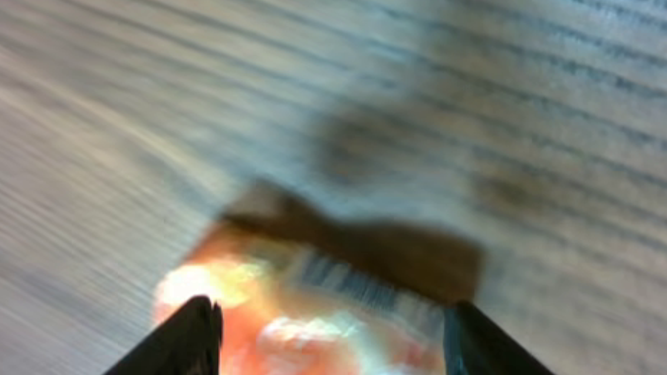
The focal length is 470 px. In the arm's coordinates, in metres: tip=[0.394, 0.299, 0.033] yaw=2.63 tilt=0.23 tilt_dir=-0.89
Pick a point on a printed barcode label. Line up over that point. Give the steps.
Printed barcode label: at (321, 275)
Going straight down, the gripper lands at: (369, 241)
Gap right in the picture ~ -0.011 m
Gap up in the picture ~ -0.009 m
Picture right, in the arm's axes = (cos(yaw), sin(yaw)) = (cos(2.63), sin(2.63)) = (-0.872, 0.490)
Picture up, in the arm's axes = (-sin(yaw), cos(yaw)) = (-0.490, -0.872)
Move = gap right * picture right + gap up * picture up = -0.011 * (-0.872, 0.490) + (-0.009) * (-0.490, -0.872) = (0.014, 0.002) m
Goal = tip + move = (0.394, 0.299) + (0.014, 0.002) = (0.408, 0.301) m
Distance to move = sqrt(0.014**2 + 0.002**2) = 0.014 m
Lined up already (within 0.02 m)? 0.014 < 0.02, so yes
